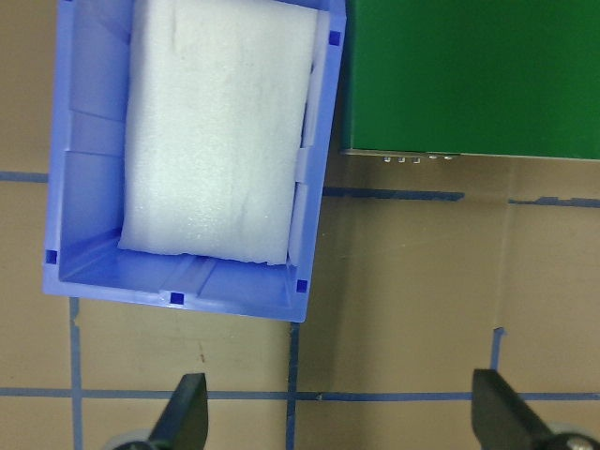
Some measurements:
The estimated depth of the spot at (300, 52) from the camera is 42.1cm.
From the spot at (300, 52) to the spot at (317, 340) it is 30.9cm.
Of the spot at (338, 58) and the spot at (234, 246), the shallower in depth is the spot at (338, 58).
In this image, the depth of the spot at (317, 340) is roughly 49.6cm.
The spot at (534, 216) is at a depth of 49.6cm.
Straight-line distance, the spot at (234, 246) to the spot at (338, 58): 20.9cm.
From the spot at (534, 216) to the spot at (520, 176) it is 4.9cm.
